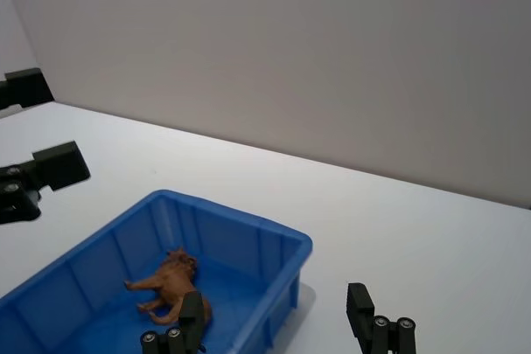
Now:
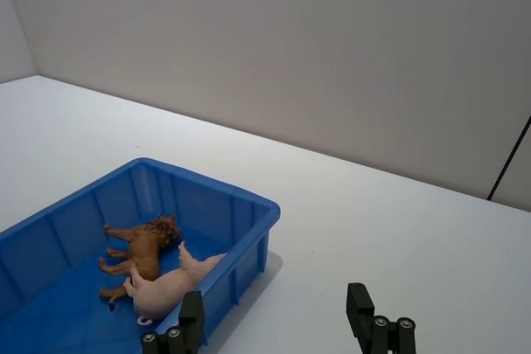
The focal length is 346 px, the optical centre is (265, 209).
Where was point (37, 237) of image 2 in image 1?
[57, 287]
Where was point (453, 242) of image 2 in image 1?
[499, 261]
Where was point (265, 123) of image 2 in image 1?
[283, 139]
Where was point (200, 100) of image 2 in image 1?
[215, 119]
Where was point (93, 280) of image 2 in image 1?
[117, 326]
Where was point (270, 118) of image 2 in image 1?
[288, 134]
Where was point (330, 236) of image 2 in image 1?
[363, 261]
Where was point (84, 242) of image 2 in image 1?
[106, 285]
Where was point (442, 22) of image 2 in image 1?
[472, 24]
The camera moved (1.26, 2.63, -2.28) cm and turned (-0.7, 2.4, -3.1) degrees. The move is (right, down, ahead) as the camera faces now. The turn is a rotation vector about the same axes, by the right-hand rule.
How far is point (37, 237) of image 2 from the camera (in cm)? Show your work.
Same point in image 1: (57, 287)
Lens distortion: small
With the camera's turn undone = (57, 287) rotated by (0.7, -2.4, 3.1) degrees = (33, 273)
Disparity in y = 273 - 237 = 36 px
Pixels from centre = 273 - 209 = 64 px
Depth = (focal length · move down - pixels from centre · move ahead) / disparity = (346 · 2.63 - 64 · (-2.28)) / 36 = (909.98 - (-145.92)) / 36 = 1055.9 / 36 = 29.3 cm
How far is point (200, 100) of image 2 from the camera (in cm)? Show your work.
Same point in image 1: (215, 119)
Lens distortion: small
With the camera's turn undone = (215, 119) rotated by (0.7, -2.4, 3.1) degrees = (205, 111)
Disparity in y = 111 - 100 = 11 px
Pixels from centre = 111 - 209 = -98 px
Depth = (focal length · move down - pixels from centre · move ahead) / disparity = (346 · 2.63 - (-98) · (-2.28)) / 11 = (909.98 - 223.44) / 11 = 686.54 / 11 = 62.4 cm
